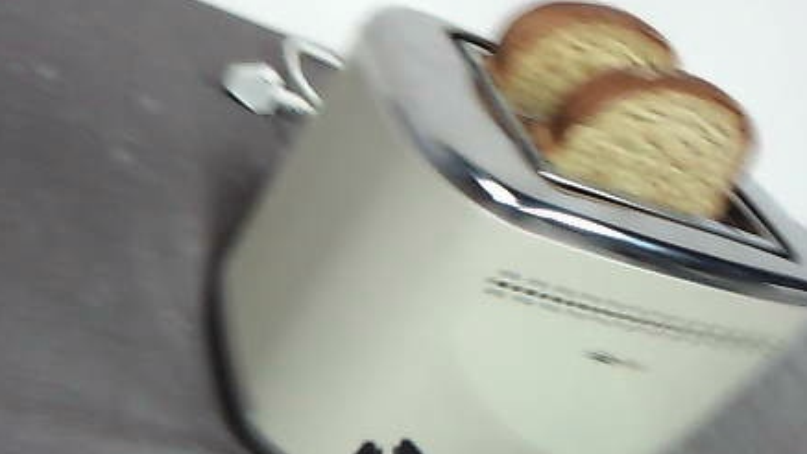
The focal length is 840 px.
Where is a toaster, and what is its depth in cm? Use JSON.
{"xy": [479, 307], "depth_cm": 31.4}
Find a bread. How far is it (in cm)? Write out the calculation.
Position in the image: (566, 41)
Edges: (496, 81), (643, 22)
Size in pixels = √((643 − 496)² + (81 − 22)²) = 158 px
Real size ≈ 7.4 cm
Distance from the camera = focal length × real size ÷ size in pixels = 840 × 7.4 ÷ 158 = 39.3 cm
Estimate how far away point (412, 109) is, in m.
0.304
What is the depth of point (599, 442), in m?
0.411
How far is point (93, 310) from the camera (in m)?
0.404
